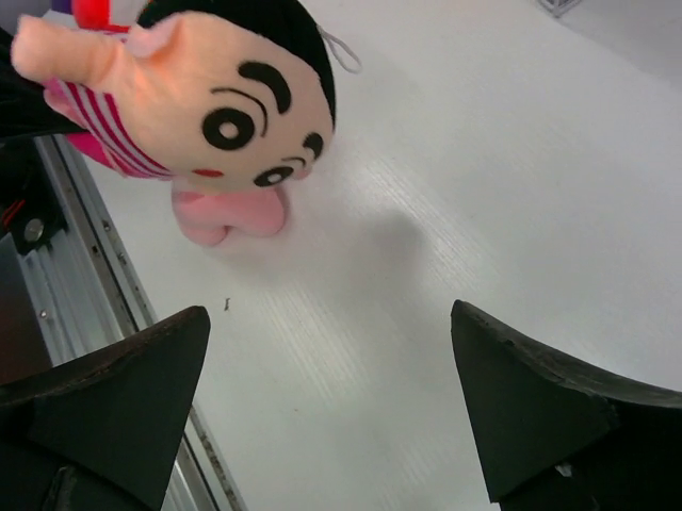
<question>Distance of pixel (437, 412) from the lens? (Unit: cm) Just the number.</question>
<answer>30.4</answer>
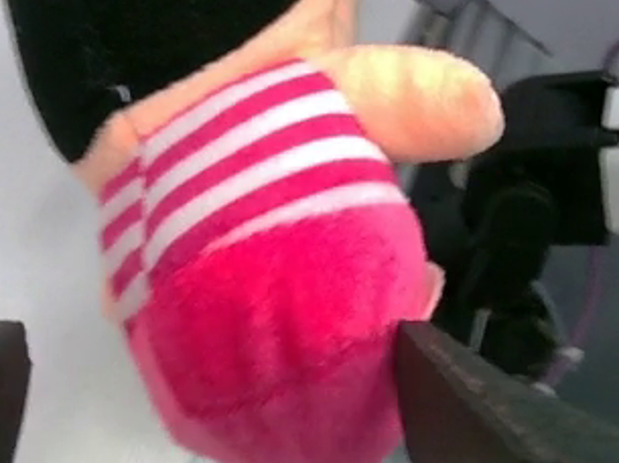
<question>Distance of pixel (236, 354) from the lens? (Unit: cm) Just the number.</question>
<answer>15.1</answer>
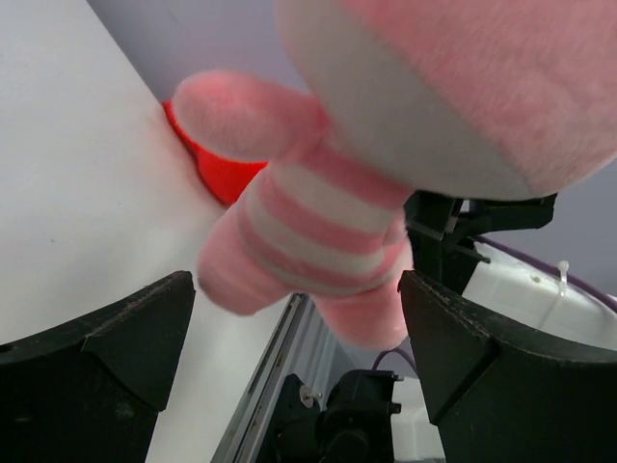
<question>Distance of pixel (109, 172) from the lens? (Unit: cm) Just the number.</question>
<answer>40.4</answer>
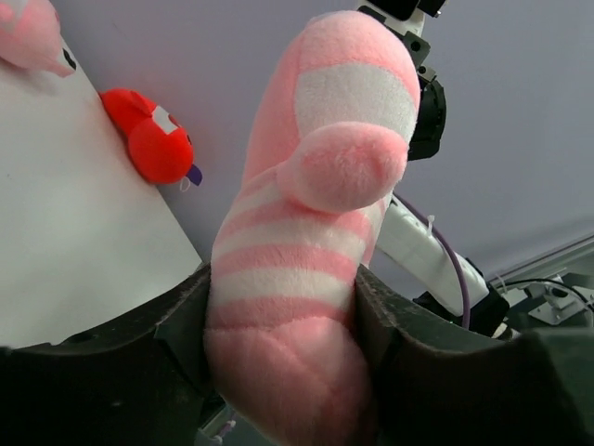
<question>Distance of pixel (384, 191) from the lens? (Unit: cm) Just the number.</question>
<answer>12.0</answer>
